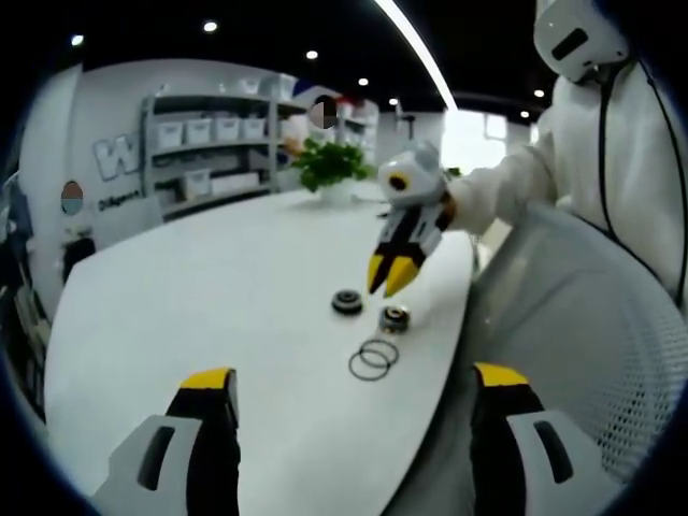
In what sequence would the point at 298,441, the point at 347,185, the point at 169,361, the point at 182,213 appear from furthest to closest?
the point at 182,213 → the point at 347,185 → the point at 169,361 → the point at 298,441

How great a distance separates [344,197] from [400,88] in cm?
471.7

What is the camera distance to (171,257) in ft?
1.558

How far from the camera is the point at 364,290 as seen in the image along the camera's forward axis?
0.367 metres

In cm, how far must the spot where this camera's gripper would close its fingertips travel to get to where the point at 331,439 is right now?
9.6

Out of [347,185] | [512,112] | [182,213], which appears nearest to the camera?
[347,185]

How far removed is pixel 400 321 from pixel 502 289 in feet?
0.547

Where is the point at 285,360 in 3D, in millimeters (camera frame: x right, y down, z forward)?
(-71, 108, 230)

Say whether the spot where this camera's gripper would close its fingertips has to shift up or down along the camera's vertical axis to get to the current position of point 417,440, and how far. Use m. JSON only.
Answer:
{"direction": "down", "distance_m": 0.092}

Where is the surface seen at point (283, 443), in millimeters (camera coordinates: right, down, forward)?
(-55, 150, 141)

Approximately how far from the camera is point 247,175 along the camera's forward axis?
8.092 ft

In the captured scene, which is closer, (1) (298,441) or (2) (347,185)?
(1) (298,441)

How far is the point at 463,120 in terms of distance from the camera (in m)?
3.902

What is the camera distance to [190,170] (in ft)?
6.687

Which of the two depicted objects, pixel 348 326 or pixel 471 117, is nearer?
pixel 348 326

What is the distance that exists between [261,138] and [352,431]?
8.847 ft

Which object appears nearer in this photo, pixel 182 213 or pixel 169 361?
pixel 169 361

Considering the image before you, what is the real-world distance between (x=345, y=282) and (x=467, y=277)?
0.239m

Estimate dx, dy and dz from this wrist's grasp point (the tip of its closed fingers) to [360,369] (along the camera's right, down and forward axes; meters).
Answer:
(0.008, 0.054, 0.109)

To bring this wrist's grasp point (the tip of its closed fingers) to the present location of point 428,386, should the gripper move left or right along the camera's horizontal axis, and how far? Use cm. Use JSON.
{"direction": "right", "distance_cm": 7.7}

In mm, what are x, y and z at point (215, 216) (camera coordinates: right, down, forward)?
(-594, -206, 878)

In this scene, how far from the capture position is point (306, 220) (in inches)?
29.92

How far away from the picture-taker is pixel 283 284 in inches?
14.93

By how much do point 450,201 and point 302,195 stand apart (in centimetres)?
113.5

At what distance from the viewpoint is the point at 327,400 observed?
0.615ft

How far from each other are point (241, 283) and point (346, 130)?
162.19 inches

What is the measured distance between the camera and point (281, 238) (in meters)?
0.597
